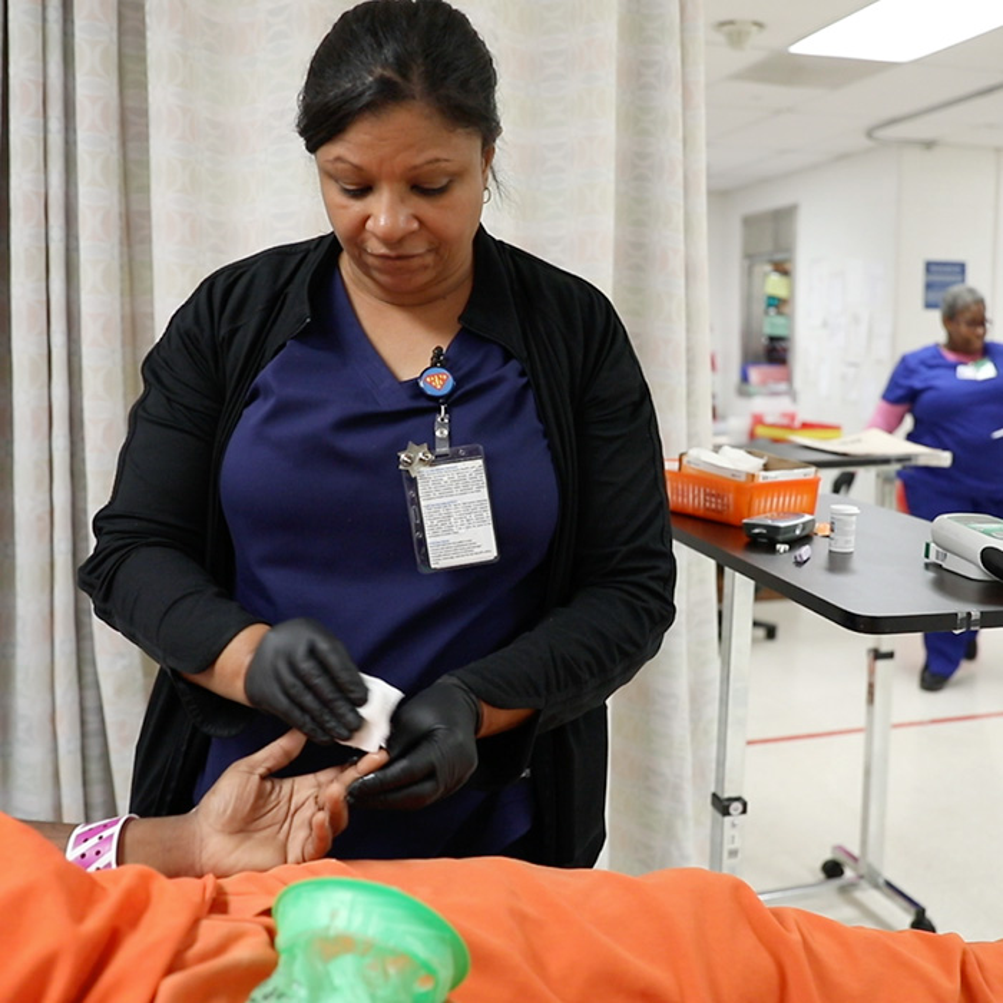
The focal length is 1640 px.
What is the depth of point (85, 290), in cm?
196.0
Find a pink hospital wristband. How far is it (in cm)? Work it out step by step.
Pixel: (96, 844)
Opposite edges: (72, 863), (135, 816)
Span in pixels = sqrt((135 - 72)^2 + (863 - 816)^2) = 79 px
True span ≈ 6.8 cm
Distance = focal length * true span / span in pixels = 1640 * 6.8 / 79 = 141.2 cm
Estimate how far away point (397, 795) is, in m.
1.315
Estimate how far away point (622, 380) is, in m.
1.504
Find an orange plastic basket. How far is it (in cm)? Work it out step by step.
Pixel: (737, 496)
Opposite edges: (669, 493), (817, 497)
Span in pixels = sqrt((817 - 669)^2 + (497 - 493)^2) = 148 px
True span ≈ 18.4 cm
Distance = focal length * true span / span in pixels = 1640 * 18.4 / 148 = 203.9 cm
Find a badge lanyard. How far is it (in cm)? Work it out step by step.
Pixel: (446, 487)
Opposite edges: (432, 353), (454, 565)
Span in pixels = sqrt((454 - 432)^2 + (565 - 353)^2) = 213 px
True span ≈ 18.5 cm
Distance = focal length * true span / span in pixels = 1640 * 18.5 / 213 = 142.4 cm
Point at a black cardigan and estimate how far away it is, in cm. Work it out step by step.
Pixel: (586, 556)
Opposite edges: (118, 483), (672, 565)
Span in pixels = sqrt((672 - 118)^2 + (565 - 483)^2) = 560 px
True span ≈ 50.2 cm
Distance = focal length * true span / span in pixels = 1640 * 50.2 / 560 = 147.0 cm
